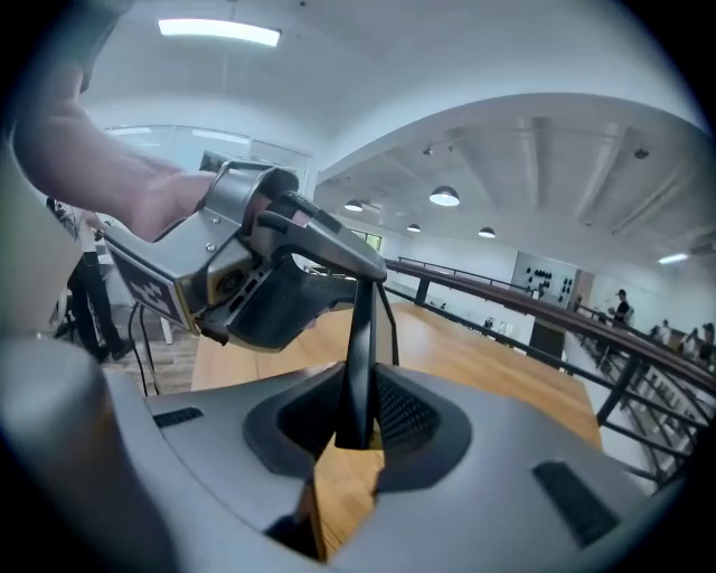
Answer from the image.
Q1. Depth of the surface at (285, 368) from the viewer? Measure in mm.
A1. 339

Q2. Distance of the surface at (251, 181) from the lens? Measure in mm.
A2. 83

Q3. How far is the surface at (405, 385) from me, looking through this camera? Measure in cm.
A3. 7.6

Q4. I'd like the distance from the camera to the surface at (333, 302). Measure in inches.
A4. 5.5

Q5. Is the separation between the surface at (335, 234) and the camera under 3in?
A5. no

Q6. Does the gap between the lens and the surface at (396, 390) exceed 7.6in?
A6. no

